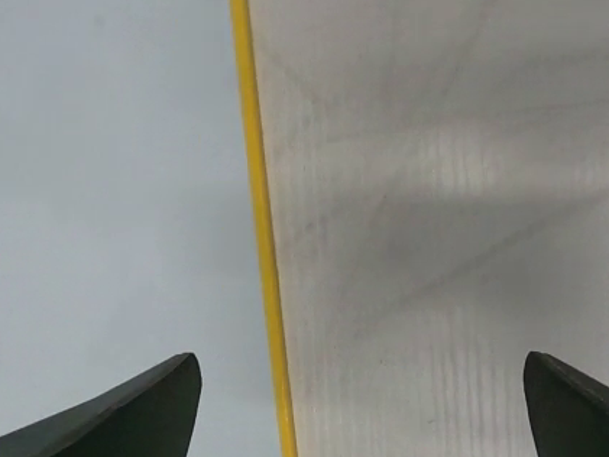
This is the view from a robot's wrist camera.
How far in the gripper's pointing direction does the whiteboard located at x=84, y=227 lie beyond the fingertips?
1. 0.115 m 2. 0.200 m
1
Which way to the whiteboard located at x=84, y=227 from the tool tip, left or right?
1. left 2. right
1
